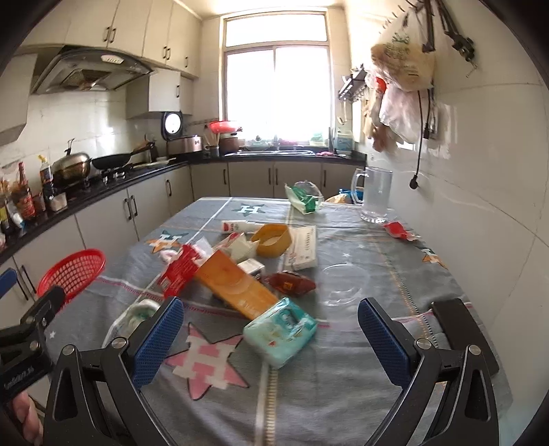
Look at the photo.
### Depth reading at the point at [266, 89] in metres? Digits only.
1.80

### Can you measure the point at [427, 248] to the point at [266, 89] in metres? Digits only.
2.13

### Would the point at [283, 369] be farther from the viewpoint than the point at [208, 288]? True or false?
False.

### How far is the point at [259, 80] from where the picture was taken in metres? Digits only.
1.77

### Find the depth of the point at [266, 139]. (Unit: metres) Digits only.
2.01

